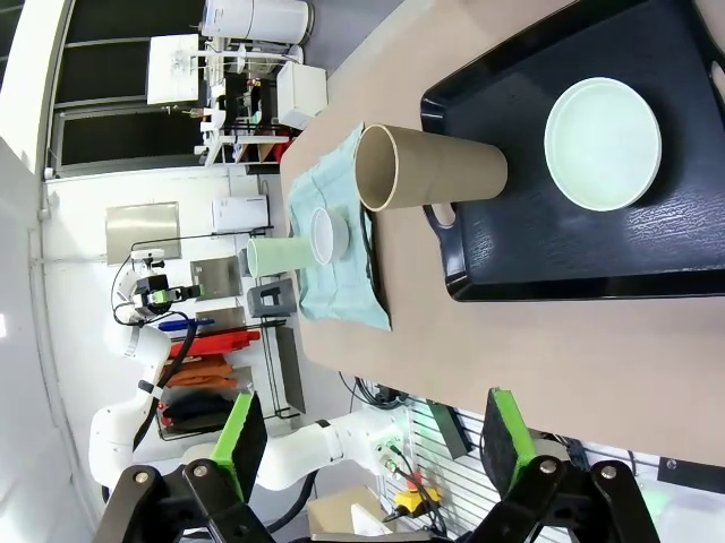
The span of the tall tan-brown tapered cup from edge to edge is 3 in.
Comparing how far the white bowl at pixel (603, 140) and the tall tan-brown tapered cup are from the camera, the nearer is the white bowl.
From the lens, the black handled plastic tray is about 17 in away.
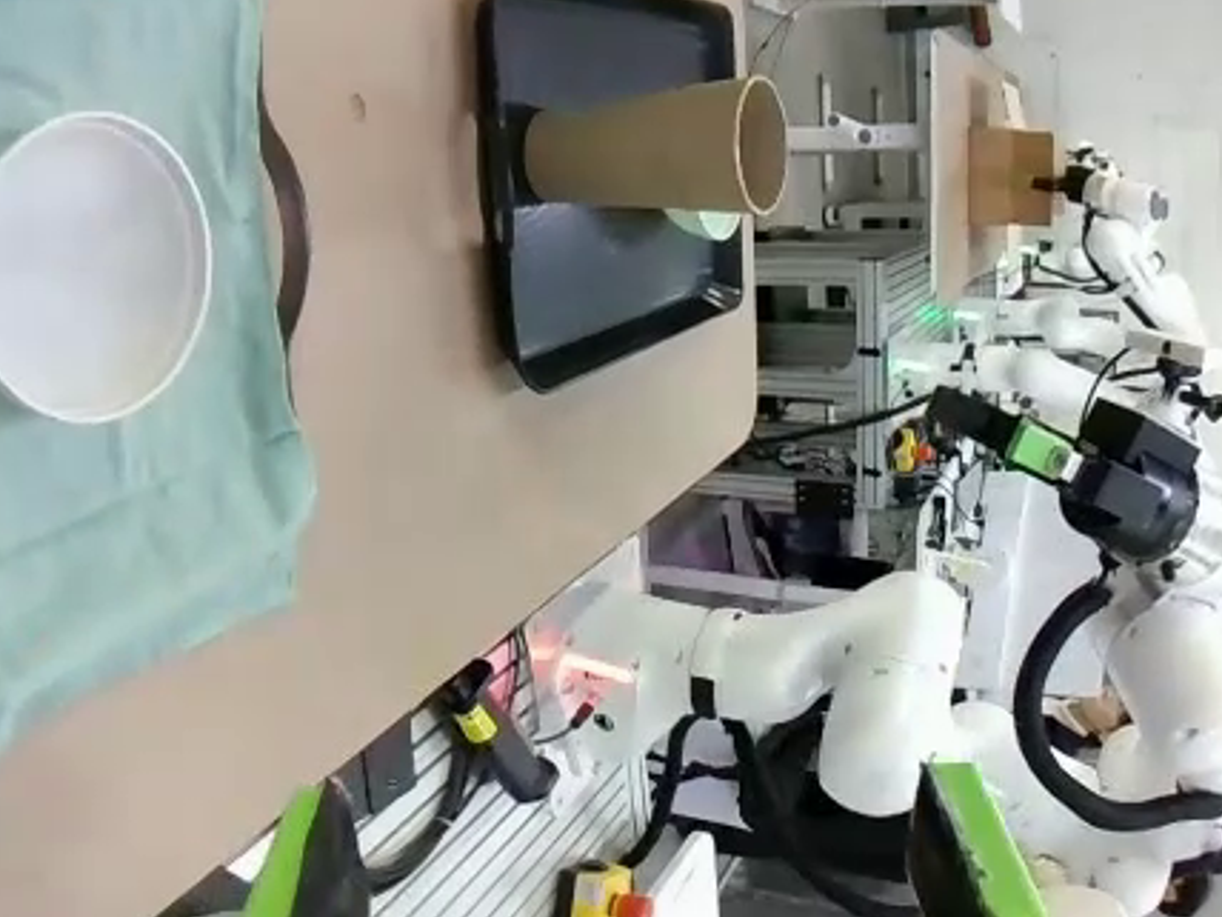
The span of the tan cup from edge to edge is 3 in.
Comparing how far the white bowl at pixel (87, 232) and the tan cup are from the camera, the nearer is the white bowl.
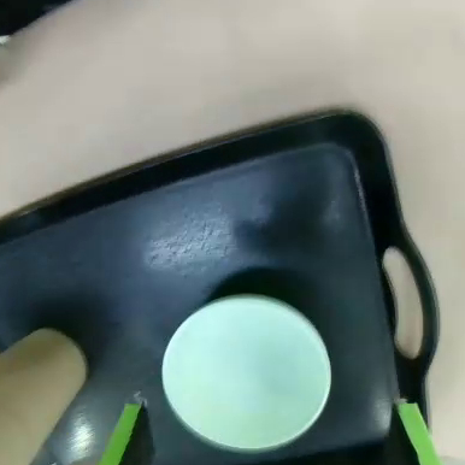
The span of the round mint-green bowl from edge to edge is 4 in.
